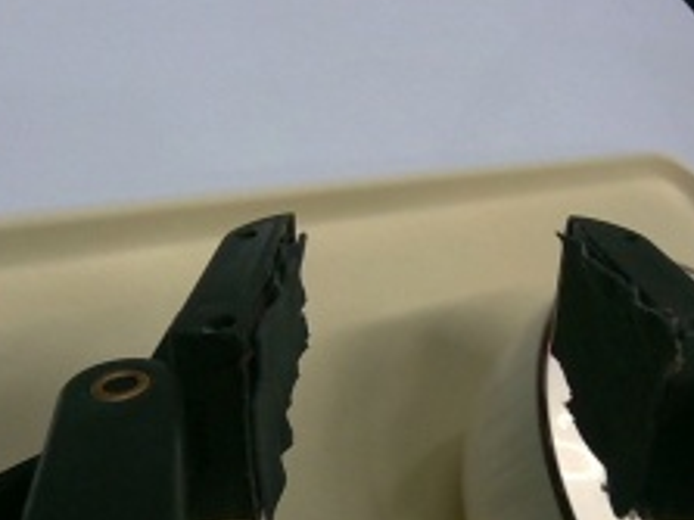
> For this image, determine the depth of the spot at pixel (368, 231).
8.8 inches.
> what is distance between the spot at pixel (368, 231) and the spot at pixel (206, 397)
6.0 inches.
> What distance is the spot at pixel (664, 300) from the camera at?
3.1 inches.
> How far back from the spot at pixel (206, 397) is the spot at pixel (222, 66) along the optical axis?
6.6 inches.
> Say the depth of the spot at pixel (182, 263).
7.3 inches.
